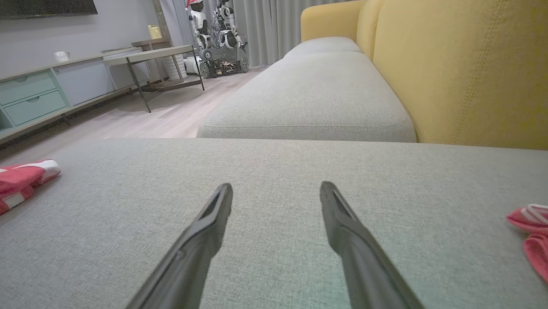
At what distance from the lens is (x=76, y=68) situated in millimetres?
1902

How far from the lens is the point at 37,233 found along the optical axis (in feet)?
0.718

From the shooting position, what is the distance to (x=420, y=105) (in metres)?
0.512

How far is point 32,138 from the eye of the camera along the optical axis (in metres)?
1.765

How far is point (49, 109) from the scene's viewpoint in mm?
1701

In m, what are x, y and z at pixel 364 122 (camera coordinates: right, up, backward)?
(0.198, 0.071, -0.489)

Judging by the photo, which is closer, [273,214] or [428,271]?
[428,271]

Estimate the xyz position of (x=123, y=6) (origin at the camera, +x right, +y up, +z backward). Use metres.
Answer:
(-1.772, 1.740, -2.616)

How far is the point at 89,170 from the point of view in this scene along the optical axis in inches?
13.19

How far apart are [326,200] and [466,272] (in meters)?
0.131

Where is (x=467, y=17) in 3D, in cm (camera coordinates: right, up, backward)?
(31.7, 22.5, -36.0)

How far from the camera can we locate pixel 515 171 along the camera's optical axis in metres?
0.234

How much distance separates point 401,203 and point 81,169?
458 mm

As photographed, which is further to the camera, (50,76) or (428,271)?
(50,76)

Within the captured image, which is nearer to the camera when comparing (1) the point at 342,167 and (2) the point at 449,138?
(1) the point at 342,167

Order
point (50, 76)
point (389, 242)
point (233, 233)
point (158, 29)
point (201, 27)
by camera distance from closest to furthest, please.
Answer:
point (389, 242), point (233, 233), point (50, 76), point (158, 29), point (201, 27)

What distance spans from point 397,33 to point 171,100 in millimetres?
2081

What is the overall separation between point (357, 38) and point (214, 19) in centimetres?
210.6

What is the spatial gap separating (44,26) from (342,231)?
2950 millimetres

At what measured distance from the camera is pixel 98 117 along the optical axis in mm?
2048

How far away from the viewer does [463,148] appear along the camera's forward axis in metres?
0.303

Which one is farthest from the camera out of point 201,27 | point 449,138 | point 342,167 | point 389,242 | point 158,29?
point 201,27

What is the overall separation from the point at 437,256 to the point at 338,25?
2.745 metres
